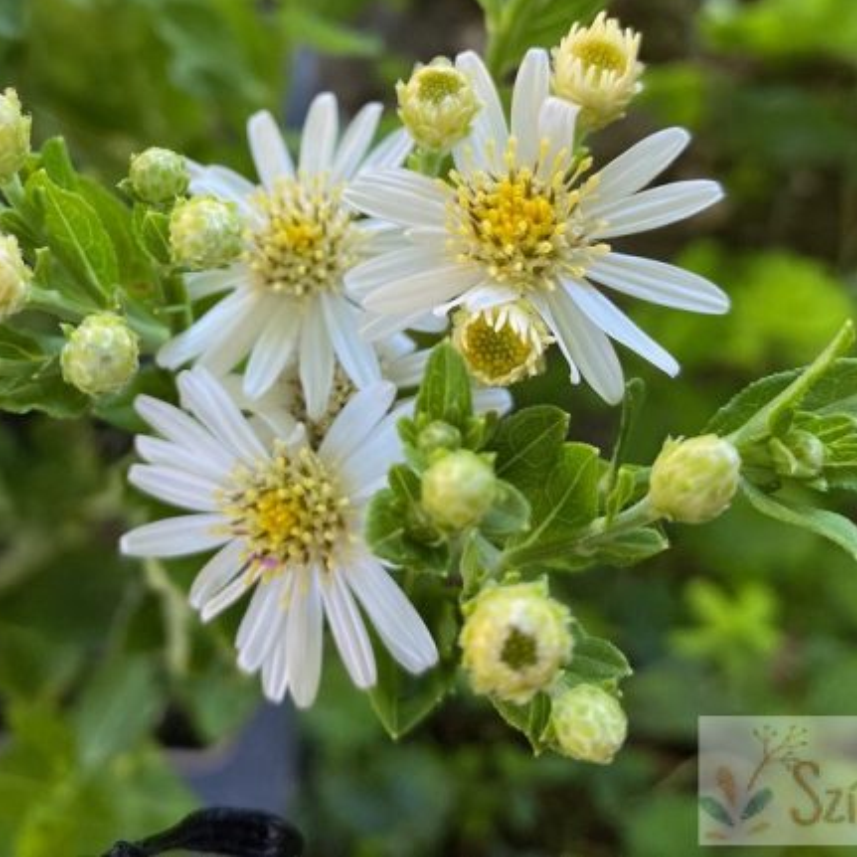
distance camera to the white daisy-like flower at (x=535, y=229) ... 135 mm
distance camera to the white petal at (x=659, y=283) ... 136 mm
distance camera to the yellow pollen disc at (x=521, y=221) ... 134 mm
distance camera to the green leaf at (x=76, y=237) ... 133 mm
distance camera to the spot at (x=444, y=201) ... 134 mm
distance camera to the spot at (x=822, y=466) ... 130 mm
